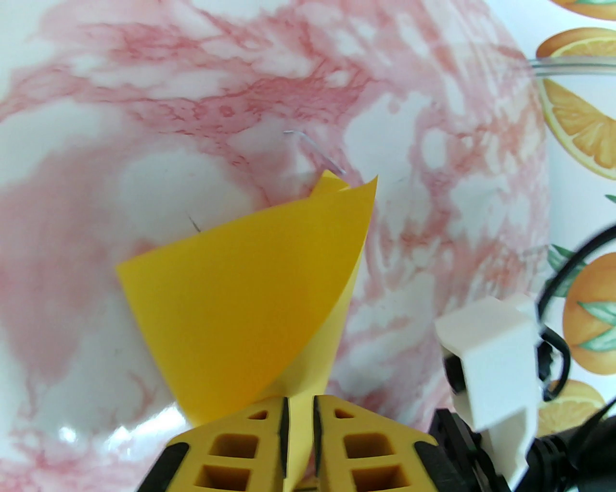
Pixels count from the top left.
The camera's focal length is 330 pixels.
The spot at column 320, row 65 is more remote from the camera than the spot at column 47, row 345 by 5 cm.
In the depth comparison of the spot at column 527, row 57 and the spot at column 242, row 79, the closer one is the spot at column 242, row 79.
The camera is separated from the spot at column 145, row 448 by 9 cm.
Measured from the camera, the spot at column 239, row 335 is 10 cm away.
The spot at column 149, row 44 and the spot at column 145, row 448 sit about 13 cm from each other.
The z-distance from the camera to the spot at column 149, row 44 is 8 cm.
